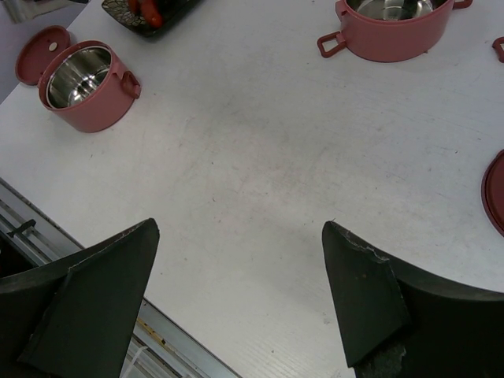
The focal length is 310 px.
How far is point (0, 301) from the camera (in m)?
0.06
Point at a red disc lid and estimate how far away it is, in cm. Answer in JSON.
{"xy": [44, 46], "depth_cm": 65.7}
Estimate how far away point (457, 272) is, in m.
0.32
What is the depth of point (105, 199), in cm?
47.5
